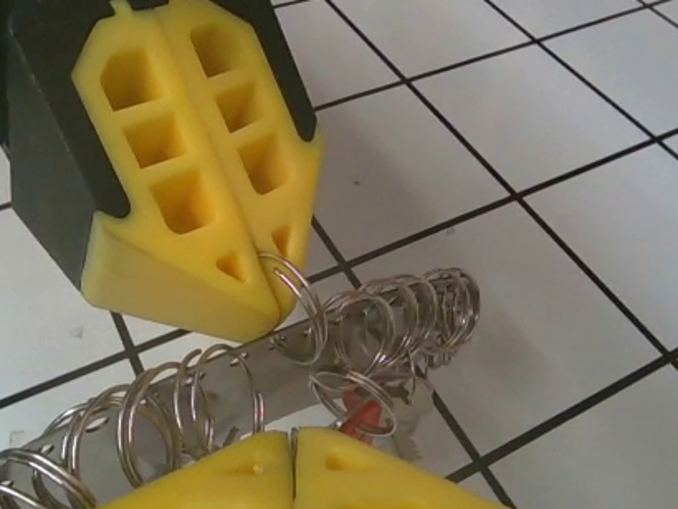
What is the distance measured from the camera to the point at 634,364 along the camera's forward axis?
0.284 m

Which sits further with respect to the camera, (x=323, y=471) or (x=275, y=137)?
(x=275, y=137)

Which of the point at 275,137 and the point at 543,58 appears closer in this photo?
the point at 275,137

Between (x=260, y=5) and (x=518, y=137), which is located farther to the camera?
(x=518, y=137)

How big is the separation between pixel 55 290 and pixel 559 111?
0.287m

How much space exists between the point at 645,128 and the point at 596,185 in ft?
0.205

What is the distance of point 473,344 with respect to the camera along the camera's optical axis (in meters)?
0.281

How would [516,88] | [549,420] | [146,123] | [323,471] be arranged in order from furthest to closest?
1. [516,88]
2. [549,420]
3. [146,123]
4. [323,471]

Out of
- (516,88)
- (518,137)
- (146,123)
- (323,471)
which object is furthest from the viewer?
(516,88)

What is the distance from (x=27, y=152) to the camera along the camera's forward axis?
11.8 cm

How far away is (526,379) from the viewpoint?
0.274 m

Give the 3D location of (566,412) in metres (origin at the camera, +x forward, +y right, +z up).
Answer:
(0.267, 0.089, -0.062)

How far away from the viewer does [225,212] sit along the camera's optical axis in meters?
0.118

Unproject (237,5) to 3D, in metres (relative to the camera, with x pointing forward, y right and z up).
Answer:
(0.127, -0.020, 0.050)

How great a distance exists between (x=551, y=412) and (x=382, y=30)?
0.257m

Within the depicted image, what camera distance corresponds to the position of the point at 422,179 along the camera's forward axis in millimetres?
336

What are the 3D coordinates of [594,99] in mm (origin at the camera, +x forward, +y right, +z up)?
(390, 148, 90)

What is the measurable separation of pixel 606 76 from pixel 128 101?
358 millimetres

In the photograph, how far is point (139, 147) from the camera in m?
0.114

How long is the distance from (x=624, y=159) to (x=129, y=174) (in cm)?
31.7

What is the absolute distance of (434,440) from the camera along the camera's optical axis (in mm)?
253

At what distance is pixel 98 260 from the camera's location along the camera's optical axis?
0.113m

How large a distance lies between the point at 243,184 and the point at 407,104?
0.265 m
